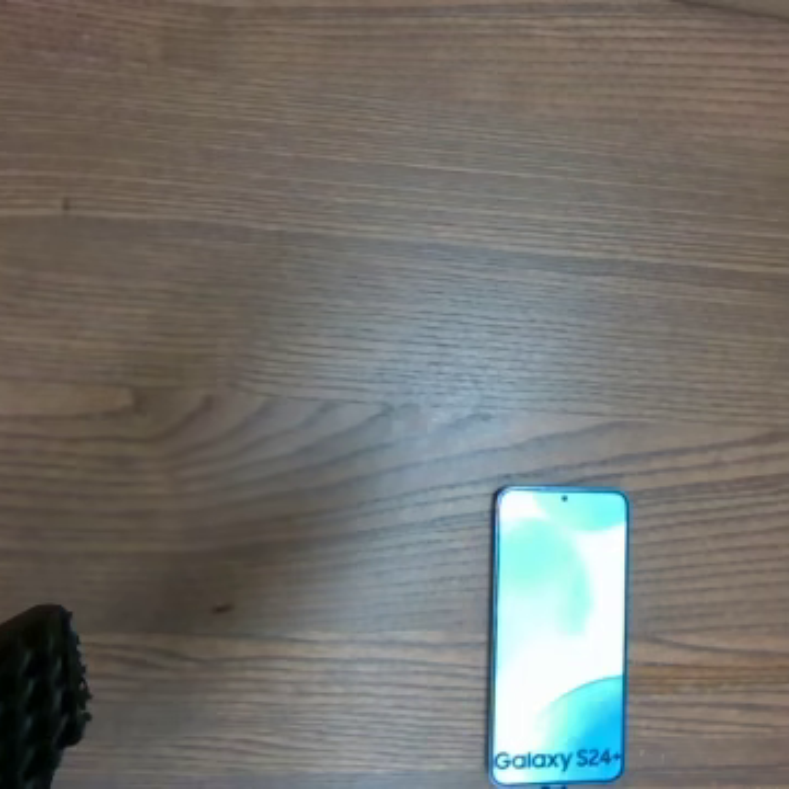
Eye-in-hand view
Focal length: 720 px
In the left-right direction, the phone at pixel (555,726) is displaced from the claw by 0.067 m to the right.
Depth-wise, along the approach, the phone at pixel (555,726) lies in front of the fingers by 0.191 m.
